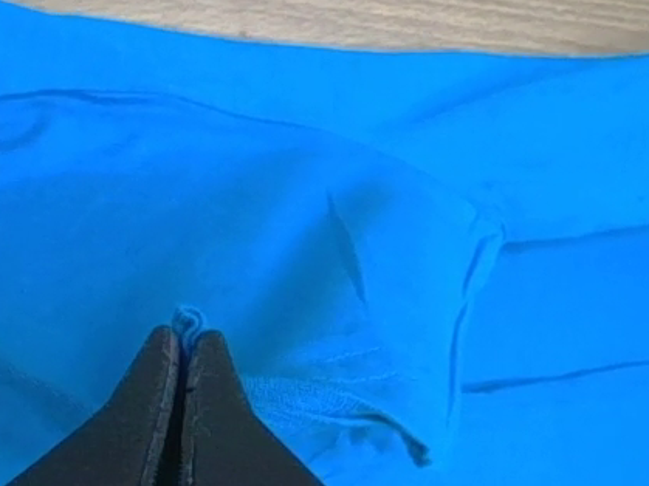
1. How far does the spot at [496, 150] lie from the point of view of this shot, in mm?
approx. 378 millimeters
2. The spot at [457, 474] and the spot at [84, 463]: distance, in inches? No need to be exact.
approx. 11 inches
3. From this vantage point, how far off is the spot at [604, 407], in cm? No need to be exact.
approx. 41 centimeters
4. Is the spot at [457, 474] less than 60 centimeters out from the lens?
yes
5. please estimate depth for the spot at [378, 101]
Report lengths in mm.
approx. 356 millimeters
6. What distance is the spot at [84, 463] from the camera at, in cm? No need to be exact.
approx. 9 centimeters
